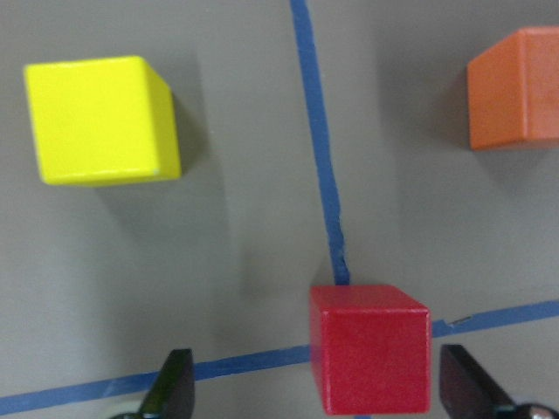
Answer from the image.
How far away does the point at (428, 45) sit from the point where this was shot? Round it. 22cm
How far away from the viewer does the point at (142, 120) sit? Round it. 17cm
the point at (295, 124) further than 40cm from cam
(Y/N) N
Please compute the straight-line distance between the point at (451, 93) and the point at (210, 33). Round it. 13cm
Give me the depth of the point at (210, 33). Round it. 21cm
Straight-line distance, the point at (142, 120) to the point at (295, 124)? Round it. 8cm
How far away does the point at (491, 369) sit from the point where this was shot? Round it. 23cm
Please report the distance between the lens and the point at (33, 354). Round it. 22cm
